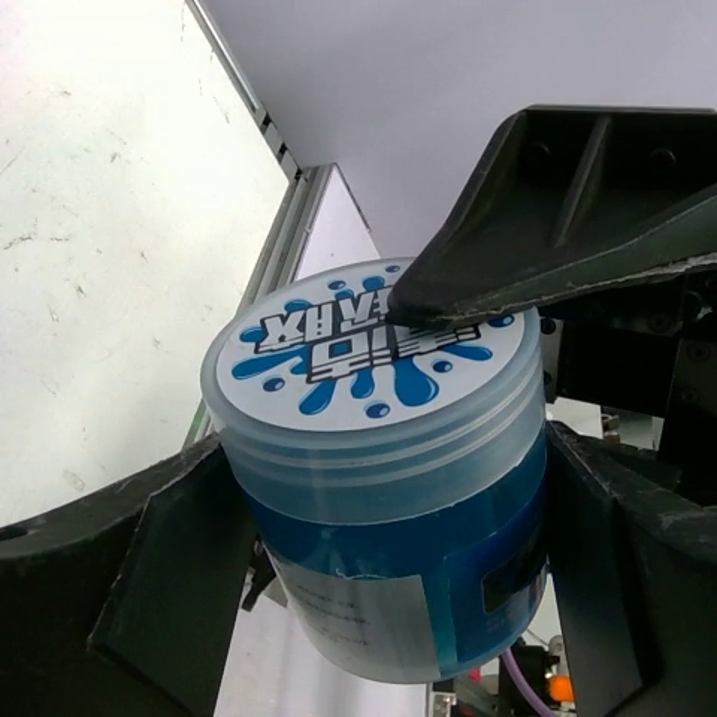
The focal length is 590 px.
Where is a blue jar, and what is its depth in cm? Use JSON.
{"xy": [384, 444], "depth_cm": 8.7}
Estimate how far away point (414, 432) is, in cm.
8.7
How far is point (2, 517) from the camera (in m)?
0.248
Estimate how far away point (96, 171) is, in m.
0.313
